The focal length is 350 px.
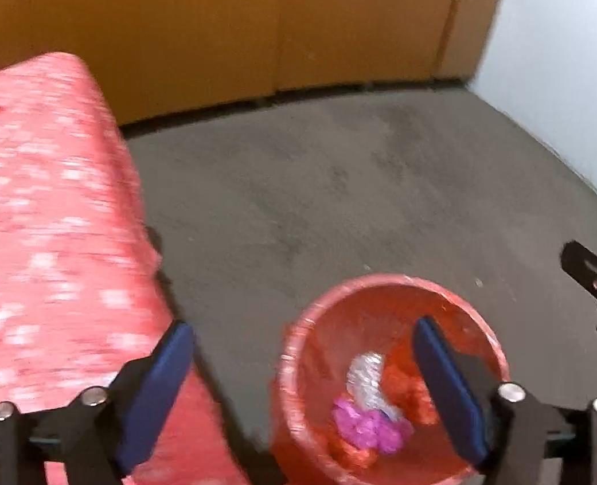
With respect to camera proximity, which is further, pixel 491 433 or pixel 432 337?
pixel 432 337

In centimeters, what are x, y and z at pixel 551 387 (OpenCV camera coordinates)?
(59.0, 34.6, 62.0)

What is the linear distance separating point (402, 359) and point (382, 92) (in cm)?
124.1

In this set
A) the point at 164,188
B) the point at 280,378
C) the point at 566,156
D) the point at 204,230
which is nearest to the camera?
the point at 280,378

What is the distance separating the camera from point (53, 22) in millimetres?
614

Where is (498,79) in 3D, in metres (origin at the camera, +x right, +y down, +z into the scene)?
(1.018, -0.823, 1.457)

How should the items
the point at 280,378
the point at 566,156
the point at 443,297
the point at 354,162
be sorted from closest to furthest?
the point at 280,378
the point at 443,297
the point at 354,162
the point at 566,156

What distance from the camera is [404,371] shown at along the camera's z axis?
518 millimetres

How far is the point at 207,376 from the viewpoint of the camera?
60.4cm

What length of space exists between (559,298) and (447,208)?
1.425ft

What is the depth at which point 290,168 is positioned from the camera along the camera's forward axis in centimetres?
100.3

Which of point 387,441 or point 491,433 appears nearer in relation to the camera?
point 491,433

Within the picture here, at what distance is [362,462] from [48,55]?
2.227 ft

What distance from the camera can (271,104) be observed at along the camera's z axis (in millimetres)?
1235

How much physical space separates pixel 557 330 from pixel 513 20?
1.45m

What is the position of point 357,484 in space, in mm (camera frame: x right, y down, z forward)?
(56, 236, 282)

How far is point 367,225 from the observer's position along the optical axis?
890mm

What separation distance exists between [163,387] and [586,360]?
3.352 ft

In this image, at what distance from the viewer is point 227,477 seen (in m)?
0.11

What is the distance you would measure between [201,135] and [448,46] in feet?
3.83

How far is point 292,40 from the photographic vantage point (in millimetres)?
1030

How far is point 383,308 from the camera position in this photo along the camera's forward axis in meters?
0.47

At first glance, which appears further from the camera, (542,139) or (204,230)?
(542,139)
